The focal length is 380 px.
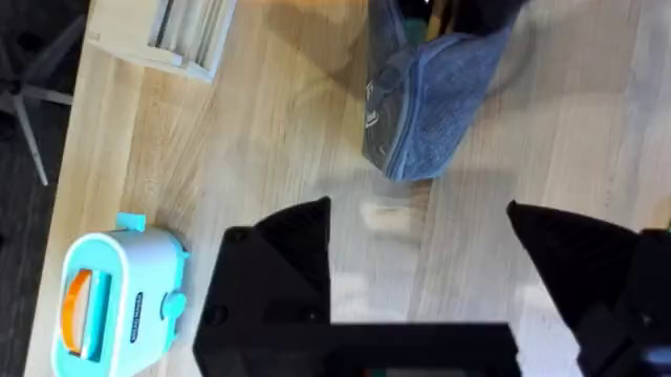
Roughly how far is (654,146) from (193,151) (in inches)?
16.39

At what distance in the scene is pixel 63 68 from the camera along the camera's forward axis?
52.24 inches

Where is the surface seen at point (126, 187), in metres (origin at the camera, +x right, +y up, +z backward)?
(-0.226, 0.005, -0.418)

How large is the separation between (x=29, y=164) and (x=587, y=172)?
1763 mm

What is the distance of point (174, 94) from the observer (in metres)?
0.41

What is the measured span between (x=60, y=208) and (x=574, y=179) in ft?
1.73

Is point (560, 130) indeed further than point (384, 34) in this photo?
Yes

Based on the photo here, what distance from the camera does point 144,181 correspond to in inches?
16.25

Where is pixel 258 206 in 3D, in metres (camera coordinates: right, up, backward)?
(-0.074, -0.014, -0.382)

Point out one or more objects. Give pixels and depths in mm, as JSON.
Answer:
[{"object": "bag", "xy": [425, 105], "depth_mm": 272}]

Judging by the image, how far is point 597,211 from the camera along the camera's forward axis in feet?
1.03

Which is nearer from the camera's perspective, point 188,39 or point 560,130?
point 560,130

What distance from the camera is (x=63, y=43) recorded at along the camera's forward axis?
124.1 cm

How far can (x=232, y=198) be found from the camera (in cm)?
38.9

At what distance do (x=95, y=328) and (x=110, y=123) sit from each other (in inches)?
8.91

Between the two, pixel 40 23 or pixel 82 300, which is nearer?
pixel 82 300

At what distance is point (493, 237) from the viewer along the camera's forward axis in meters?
0.33

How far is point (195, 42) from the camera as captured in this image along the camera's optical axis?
38.2 centimetres
